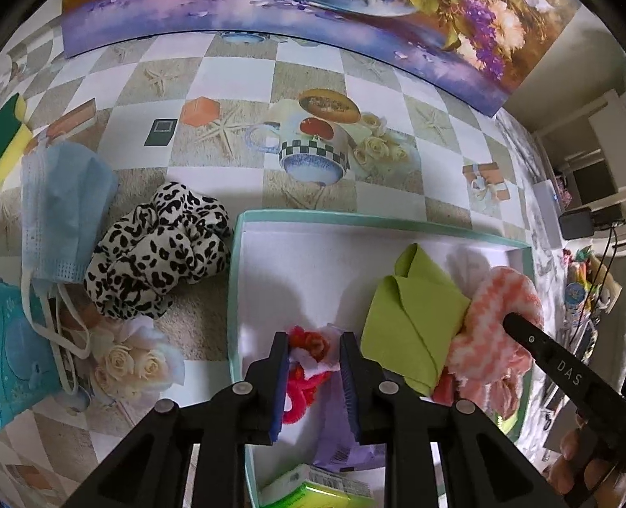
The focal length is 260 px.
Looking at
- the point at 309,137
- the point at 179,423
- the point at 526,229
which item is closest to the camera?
the point at 179,423

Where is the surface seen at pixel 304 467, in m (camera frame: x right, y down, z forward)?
(-0.005, 0.126, 0.114)

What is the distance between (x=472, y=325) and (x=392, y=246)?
3.31 inches

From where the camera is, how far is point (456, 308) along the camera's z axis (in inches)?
6.34

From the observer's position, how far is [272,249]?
150mm

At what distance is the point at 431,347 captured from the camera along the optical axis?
0.137m

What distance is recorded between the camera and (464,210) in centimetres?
21.7

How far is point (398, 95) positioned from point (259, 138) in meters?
0.161

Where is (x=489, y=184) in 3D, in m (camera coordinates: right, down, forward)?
(0.206, -0.086, 0.242)

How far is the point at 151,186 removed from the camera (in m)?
0.140

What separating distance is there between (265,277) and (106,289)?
3.63 inches

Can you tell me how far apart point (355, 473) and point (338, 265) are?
0.161 metres

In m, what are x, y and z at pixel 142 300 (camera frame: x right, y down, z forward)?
(-0.080, 0.021, 0.101)

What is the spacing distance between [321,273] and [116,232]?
0.121 m

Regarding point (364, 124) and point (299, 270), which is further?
point (364, 124)

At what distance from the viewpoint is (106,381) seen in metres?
0.108

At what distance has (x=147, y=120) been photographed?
0.144m

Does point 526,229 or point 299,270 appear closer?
point 299,270

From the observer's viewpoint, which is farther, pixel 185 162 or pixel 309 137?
pixel 309 137

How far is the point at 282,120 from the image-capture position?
0.175 metres

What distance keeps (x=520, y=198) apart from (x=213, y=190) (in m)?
0.374

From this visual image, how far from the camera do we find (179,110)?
15.3 cm

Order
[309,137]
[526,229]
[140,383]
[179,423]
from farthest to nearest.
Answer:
[526,229] → [309,137] → [140,383] → [179,423]
